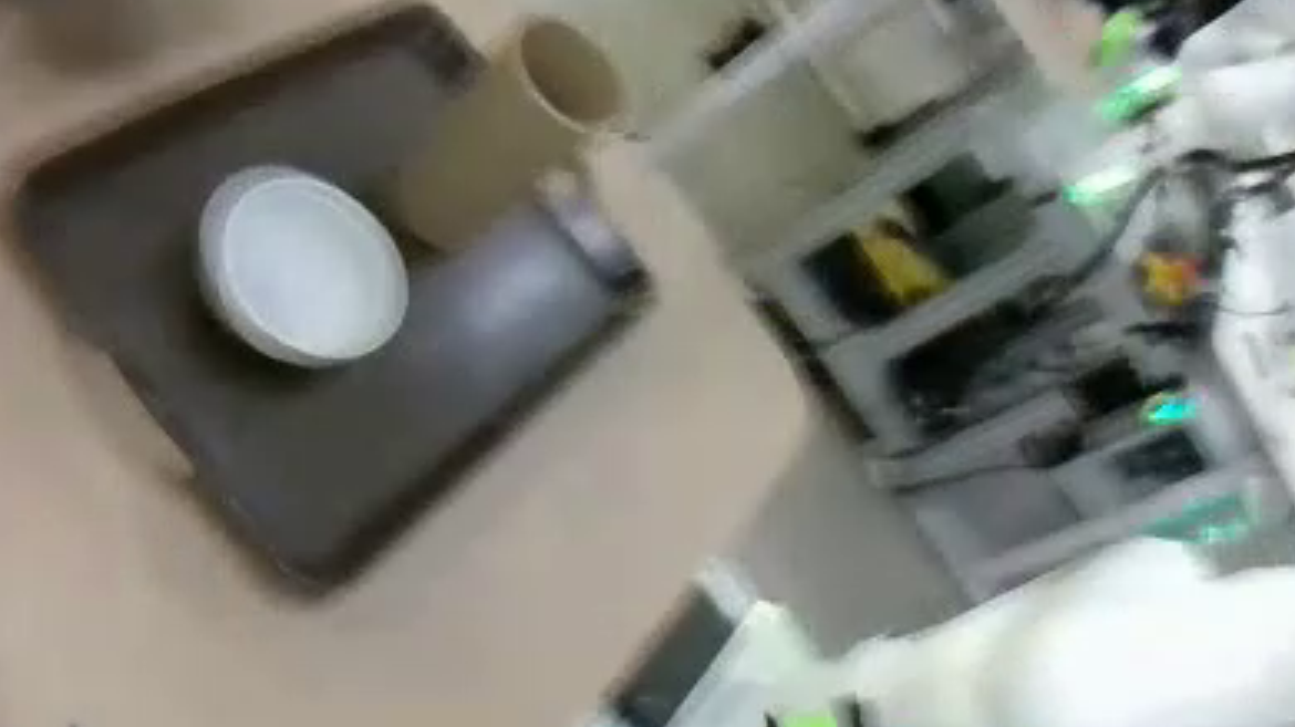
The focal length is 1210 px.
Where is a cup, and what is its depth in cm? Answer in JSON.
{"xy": [513, 134], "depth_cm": 67.9}
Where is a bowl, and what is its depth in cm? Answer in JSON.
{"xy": [303, 277], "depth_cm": 67.7}
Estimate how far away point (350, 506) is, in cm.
67.5
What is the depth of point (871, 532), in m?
2.410
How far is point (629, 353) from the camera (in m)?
0.867
